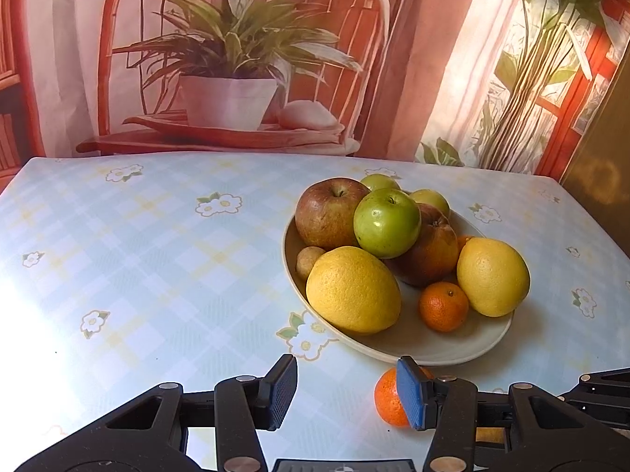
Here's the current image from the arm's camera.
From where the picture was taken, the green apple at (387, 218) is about 21.5 centimeters away.
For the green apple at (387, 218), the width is 4.4 centimeters.
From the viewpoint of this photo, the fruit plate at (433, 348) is 24.5 centimeters away.
